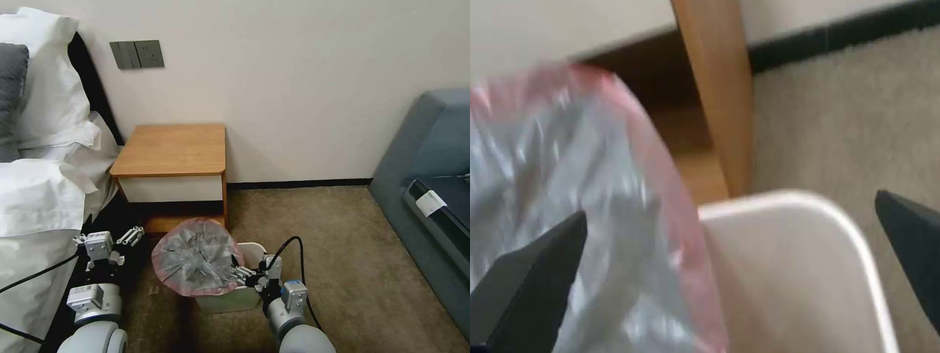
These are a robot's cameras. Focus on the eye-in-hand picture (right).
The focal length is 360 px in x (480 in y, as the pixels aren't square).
**Along the viewing direction, how far away is the can located at x=806, y=277?**
The can located at x=806, y=277 appears at a camera distance of 9.2 inches.

**Along the viewing direction, how far away is the surface at x=848, y=1?**
The surface at x=848, y=1 appears at a camera distance of 26.3 inches.

**Along the viewing direction, how far away is the surface at x=805, y=298?**
The surface at x=805, y=298 appears at a camera distance of 9.7 inches.

**Along the viewing direction, how far away is the surface at x=871, y=316?**
The surface at x=871, y=316 appears at a camera distance of 7.0 inches.

**Along the viewing direction, how far away is the surface at x=787, y=242?**
The surface at x=787, y=242 appears at a camera distance of 8.8 inches.

**Along the viewing direction, how far away is the surface at x=914, y=240?**
The surface at x=914, y=240 appears at a camera distance of 4.0 inches.

